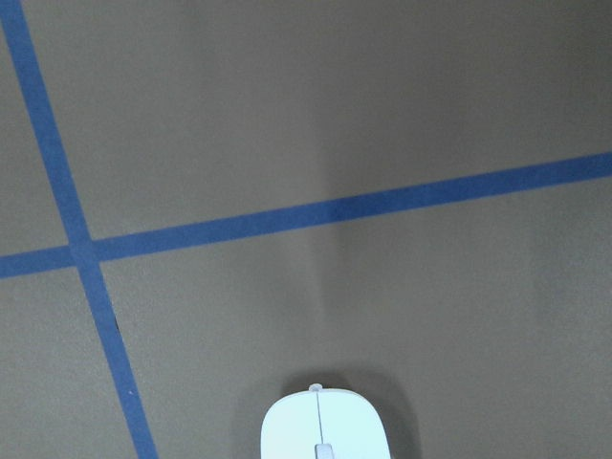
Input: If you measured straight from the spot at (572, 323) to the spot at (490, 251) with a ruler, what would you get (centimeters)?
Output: 5.4cm.
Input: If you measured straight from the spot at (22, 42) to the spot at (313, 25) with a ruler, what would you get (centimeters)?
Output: 11.6cm.
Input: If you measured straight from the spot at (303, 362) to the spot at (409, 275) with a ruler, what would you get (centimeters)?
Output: 6.4cm.
